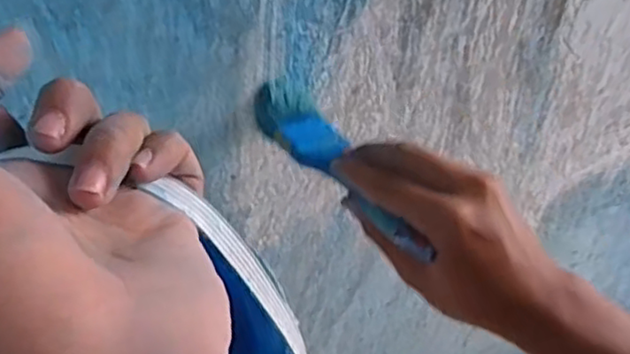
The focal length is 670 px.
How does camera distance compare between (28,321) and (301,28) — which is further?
(301,28)

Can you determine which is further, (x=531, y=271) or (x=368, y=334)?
(x=368, y=334)

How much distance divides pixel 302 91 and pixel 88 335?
0.34 metres

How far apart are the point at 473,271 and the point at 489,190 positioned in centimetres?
4.6

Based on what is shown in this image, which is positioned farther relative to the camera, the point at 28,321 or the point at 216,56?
the point at 216,56

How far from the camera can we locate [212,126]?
470 mm

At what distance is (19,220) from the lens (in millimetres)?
157

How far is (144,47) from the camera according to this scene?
0.41 m

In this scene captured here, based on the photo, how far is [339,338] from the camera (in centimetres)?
72.2

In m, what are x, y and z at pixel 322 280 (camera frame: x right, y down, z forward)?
(0.007, 0.100, 0.645)

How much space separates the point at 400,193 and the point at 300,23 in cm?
14.8

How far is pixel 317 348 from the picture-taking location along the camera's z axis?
2.345 ft

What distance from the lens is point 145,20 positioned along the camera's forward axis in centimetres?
40.3

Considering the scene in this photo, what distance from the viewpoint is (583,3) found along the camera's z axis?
1.870ft

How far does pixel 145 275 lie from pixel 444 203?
21.4 centimetres

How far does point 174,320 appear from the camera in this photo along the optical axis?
172 millimetres

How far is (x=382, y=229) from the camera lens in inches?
15.48

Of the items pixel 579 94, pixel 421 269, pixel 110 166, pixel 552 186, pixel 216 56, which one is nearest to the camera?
pixel 110 166

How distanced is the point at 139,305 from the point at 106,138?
72mm

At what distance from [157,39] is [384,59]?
0.18 metres

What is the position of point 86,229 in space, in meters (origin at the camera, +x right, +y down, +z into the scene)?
(-0.071, 0.016, 0.209)

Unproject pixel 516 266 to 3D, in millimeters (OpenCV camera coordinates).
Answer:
(114, 51, 377)

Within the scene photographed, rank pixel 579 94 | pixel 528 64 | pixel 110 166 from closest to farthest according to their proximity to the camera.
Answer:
pixel 110 166 → pixel 528 64 → pixel 579 94
